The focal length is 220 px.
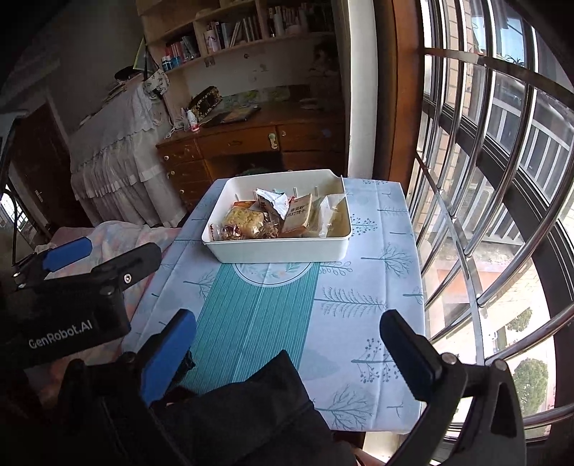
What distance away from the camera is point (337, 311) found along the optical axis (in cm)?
40.1

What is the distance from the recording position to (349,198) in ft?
1.972

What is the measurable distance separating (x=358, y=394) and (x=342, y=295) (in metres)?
0.198

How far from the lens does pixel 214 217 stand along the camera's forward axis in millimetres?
510

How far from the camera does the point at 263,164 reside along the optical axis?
1.584m

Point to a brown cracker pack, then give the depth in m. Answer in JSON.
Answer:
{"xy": [300, 215], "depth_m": 0.456}

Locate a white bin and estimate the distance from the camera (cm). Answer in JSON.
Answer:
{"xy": [280, 251], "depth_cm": 45.0}

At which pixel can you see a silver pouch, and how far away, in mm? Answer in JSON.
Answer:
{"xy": [271, 201], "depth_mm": 479}

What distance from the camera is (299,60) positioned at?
1048mm

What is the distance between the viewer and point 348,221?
1.419 feet

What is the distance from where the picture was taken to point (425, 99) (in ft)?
1.581

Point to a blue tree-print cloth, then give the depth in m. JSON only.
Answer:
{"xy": [366, 272], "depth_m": 0.443}

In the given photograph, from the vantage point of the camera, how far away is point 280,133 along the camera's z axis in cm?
100.8

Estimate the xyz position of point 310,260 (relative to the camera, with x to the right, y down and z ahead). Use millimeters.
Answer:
(51, 30, 473)

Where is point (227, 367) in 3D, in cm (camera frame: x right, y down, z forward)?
(-11.1, 22.5, 35.5)

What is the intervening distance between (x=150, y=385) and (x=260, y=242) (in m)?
0.369

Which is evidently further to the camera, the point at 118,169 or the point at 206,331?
the point at 118,169

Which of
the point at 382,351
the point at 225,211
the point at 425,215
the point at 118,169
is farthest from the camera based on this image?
the point at 118,169

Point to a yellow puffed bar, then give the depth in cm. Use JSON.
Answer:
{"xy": [246, 217], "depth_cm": 50.3}

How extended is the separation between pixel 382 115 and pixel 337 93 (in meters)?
0.615

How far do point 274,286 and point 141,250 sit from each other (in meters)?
0.361

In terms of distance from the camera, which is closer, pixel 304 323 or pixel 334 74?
pixel 304 323
